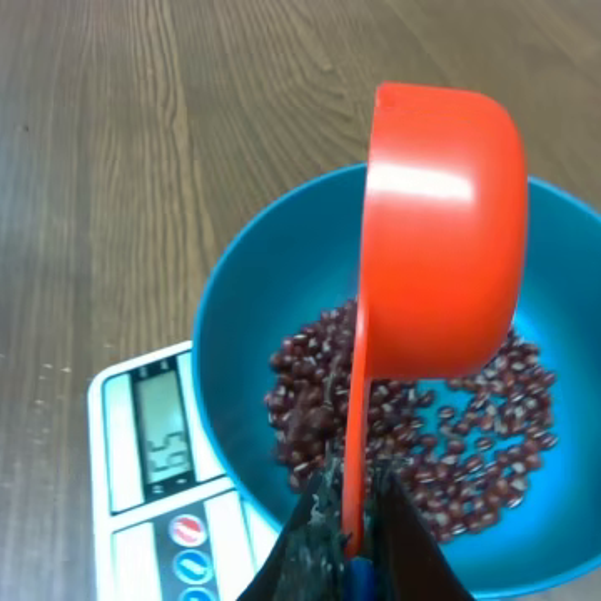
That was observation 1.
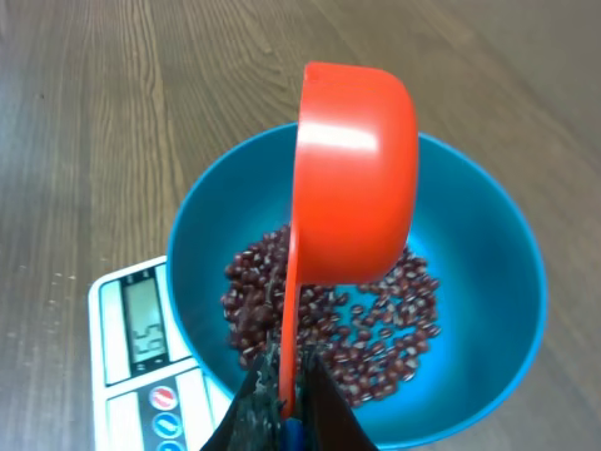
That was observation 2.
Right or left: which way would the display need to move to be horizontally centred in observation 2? right
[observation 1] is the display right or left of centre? left
